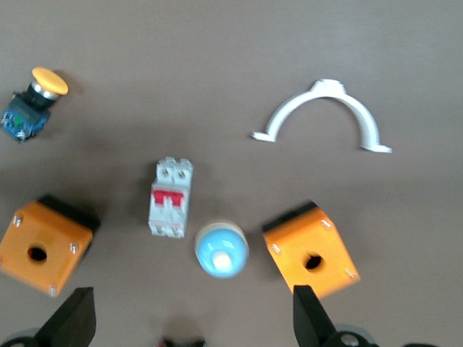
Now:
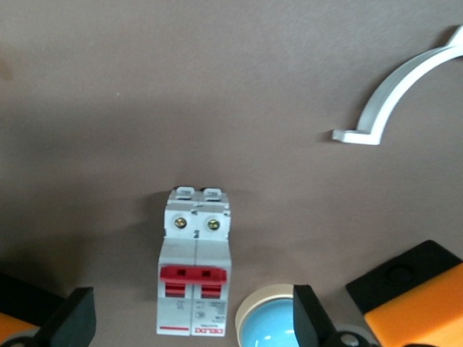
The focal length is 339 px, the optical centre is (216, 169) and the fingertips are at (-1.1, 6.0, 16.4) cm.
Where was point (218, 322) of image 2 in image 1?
[180, 222]
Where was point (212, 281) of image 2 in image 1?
[177, 196]
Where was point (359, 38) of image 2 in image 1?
[267, 83]
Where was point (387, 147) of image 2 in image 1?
[283, 143]
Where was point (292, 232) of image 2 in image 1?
[230, 189]
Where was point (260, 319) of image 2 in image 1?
[207, 236]
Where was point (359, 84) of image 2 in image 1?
[267, 107]
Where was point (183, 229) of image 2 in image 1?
[166, 177]
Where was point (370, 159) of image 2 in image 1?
[274, 150]
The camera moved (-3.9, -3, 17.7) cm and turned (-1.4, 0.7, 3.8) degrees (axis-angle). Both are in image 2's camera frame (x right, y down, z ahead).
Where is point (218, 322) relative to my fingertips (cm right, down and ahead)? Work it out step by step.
Match in image 1: (180, 222)
Lens distortion: small
With the camera's turn undone = (180, 222) rotated by (1.4, -0.7, -3.8) degrees = (179, 216)
Shift in y = 216 − 322 = -106 px
Pixels from centre = 216 − 169 = 47 px
Depth = (focal length × move down − pixels from centre × move ahead) ÷ shift = (339 × (-3) − 47 × 17.7) ÷ (-106) = (-1017 − 831.9) ÷ (-106) = -1848.9 ÷ (-106) = 17.4 cm
Right of the camera = (x − centre x) × depth ÷ focal length = (218 − 216) × 17.4 ÷ 339 = 0.1 cm
Down from the camera = (y − centre y) × depth ÷ focal length = (322 − 169) × 17.4 ÷ 339 = 7.9 cm
Offset = (right, down, depth) − fingertips = (0.1, 7.9, 17.4) − (-1.1, 6.0, 16.4) = (1.2, 1.9, 1.0) cm
Between the fingers? no
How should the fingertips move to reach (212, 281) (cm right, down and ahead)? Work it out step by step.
Match in image 1: (177, 196)
Lens distortion: small
With the camera's turn undone = (177, 196) rotated by (1.4, -0.7, -3.8) degrees = (174, 190)
Shift in y = 190 − 281 = -91 px
Pixels from centre = 190 − 169 = 21 px
Depth = (focal length × move down − pixels from centre × move ahead) ÷ shift = (339 × (-3) − 21 × 17.7) ÷ (-91) = (-1017 − 371.7) ÷ (-91) = -1388.7 ÷ (-91) = 15.3 cm
Right of the camera = (x − centre x) × depth ÷ focal length = (212 − 216) × 15.3 ÷ 339 = -0.2 cm
Down from the camera = (y − centre y) × depth ÷ focal length = (281 − 169) × 15.3 ÷ 339 = 5.1 cm
Offset = (right, down, depth) − fingertips = (-0.2, 5.1, 15.3) − (-1.1, 6.0, 16.4) = (0.9, -0.9, -1.1) cm
Between the fingers? maybe
